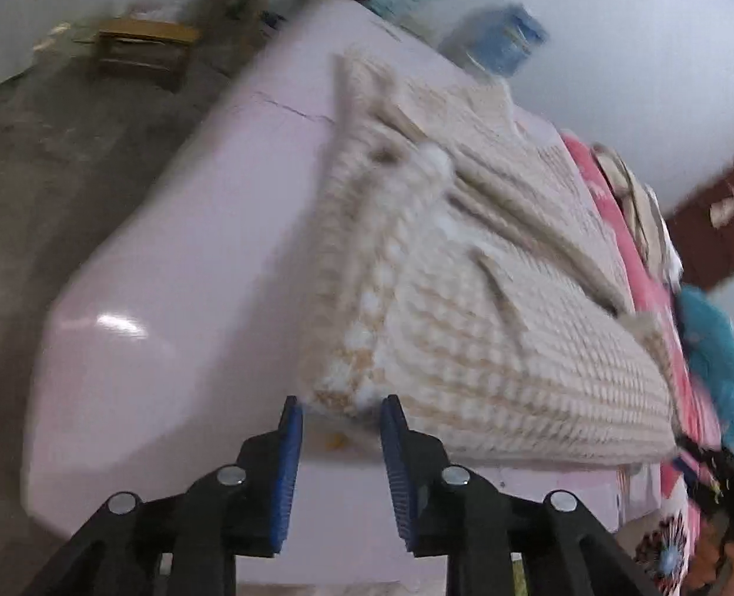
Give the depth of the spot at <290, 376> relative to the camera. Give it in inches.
6.0 in.
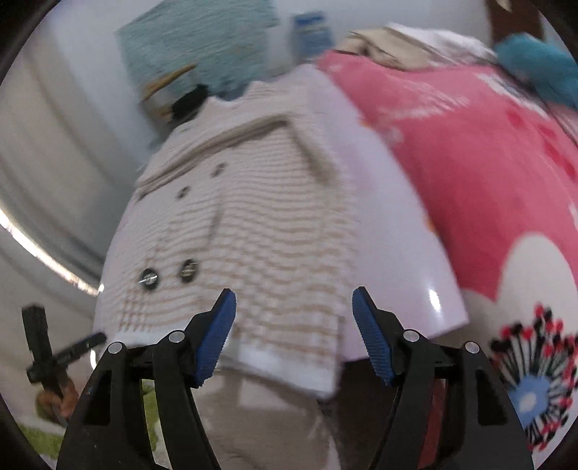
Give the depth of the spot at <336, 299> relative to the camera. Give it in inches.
6.4 in.
